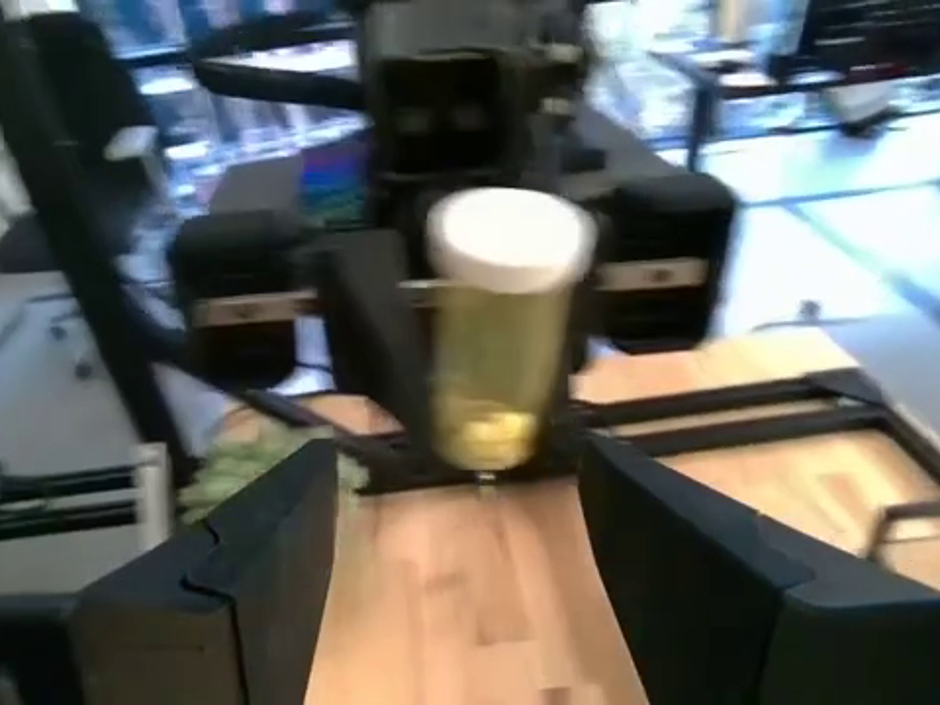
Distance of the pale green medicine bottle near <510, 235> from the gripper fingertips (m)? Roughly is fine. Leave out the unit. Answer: 0.05
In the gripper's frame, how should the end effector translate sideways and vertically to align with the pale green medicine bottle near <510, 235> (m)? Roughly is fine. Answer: right: 0.01, up: 0.03
